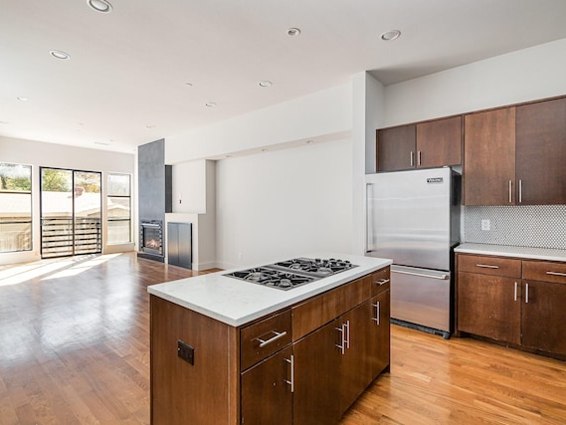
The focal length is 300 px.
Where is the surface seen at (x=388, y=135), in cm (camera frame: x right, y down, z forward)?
(131, -95, 381)

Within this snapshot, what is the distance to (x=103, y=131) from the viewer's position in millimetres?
6631

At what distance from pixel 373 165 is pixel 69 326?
4.09m

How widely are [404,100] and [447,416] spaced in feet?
11.6

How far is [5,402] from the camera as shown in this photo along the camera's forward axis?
2.09 meters

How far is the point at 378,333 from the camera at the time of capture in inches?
91.9

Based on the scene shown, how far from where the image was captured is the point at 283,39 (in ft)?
9.90

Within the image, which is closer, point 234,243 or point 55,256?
point 234,243

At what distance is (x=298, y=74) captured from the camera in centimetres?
382

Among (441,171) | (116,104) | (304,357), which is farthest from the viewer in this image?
(116,104)

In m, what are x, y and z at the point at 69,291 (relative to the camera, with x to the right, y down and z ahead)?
(-3.45, 1.27, 4.84)

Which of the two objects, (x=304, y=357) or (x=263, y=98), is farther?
(x=263, y=98)

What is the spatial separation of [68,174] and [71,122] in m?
2.82

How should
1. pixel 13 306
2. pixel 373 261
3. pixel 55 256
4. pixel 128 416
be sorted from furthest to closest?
pixel 55 256
pixel 13 306
pixel 373 261
pixel 128 416

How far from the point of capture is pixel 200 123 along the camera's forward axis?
617cm

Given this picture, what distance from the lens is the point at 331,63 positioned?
139 inches

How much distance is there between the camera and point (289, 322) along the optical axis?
58.6 inches

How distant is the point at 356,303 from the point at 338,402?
1.98 feet

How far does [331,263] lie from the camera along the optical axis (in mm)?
2379

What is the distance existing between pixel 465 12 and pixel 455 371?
303 centimetres

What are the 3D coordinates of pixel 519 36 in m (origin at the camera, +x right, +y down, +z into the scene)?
(2.31, -1.72, 3.01)

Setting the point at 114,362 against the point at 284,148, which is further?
the point at 284,148

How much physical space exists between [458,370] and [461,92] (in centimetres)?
304
